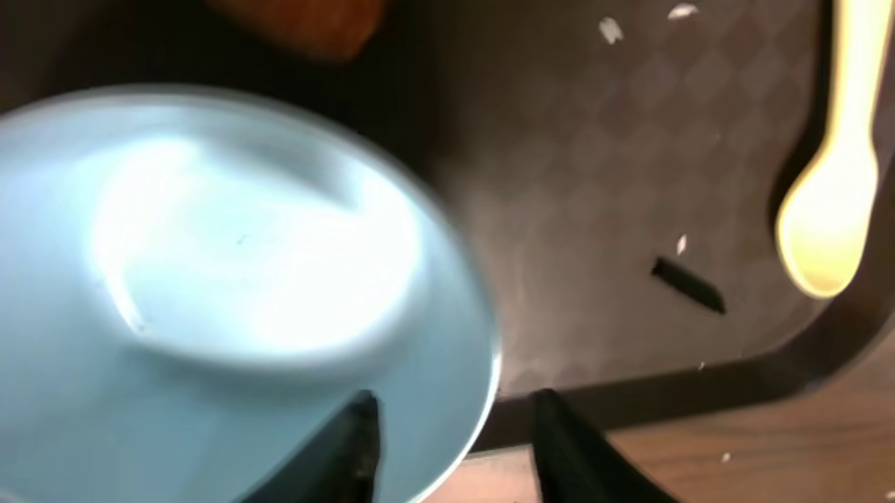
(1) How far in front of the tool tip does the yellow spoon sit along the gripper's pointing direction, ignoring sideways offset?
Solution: 68 millimeters more.
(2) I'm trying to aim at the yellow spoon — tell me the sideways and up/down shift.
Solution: Just 124 millimeters to the right and 22 millimeters up.
